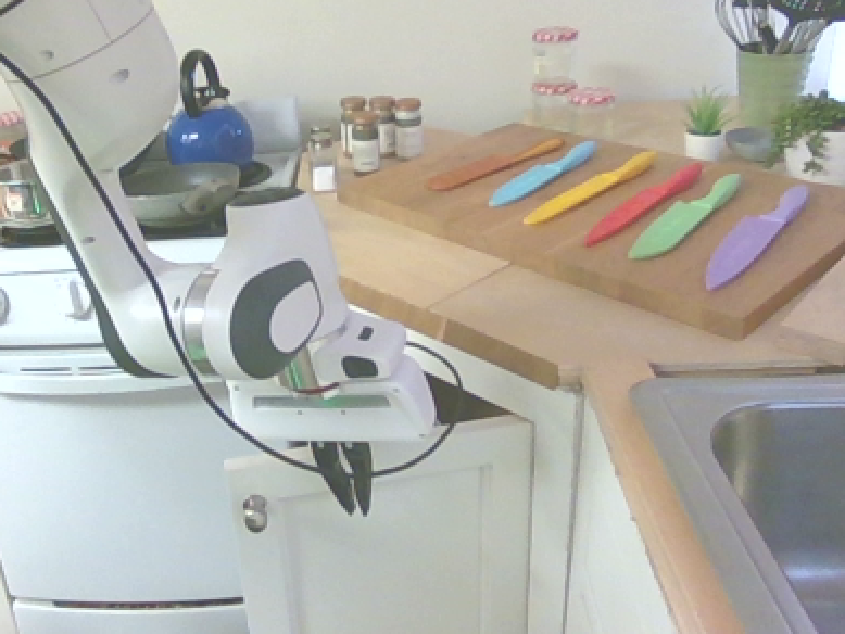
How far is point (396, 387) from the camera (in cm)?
75.7
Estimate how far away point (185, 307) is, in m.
0.673
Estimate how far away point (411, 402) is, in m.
0.762
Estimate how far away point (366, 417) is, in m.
0.792
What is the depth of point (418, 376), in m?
0.776
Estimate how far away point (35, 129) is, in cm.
57.5
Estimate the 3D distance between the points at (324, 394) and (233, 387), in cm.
9.4
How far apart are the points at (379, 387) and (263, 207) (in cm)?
20.1
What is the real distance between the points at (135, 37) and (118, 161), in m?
0.091
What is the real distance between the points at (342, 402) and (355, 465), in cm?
8.0
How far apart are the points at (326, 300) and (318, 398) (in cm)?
11.0
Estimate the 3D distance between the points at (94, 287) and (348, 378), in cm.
23.8
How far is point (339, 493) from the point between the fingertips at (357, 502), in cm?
2.5
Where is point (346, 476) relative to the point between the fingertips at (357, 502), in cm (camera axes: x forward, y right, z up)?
-0.6, -1.1, 2.8
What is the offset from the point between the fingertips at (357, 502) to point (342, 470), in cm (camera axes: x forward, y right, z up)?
-1.4, -1.6, 3.7
